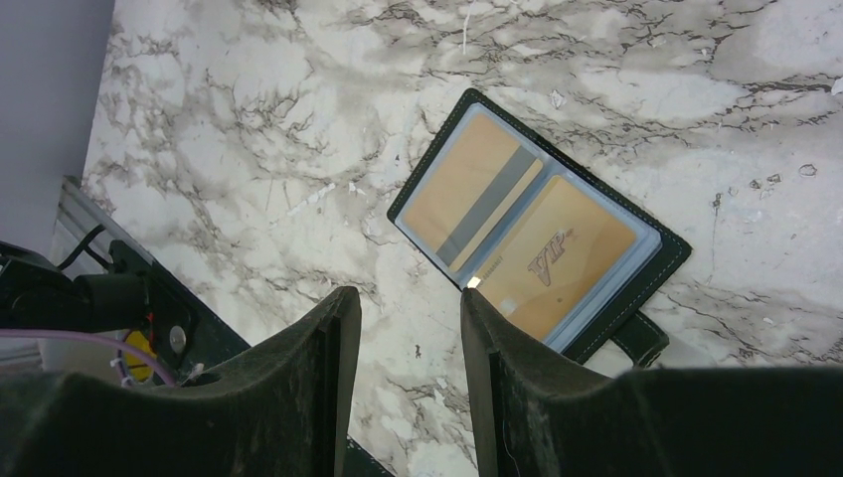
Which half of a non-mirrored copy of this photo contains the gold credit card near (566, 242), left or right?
right
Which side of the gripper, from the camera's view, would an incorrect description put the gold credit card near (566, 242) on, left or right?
left
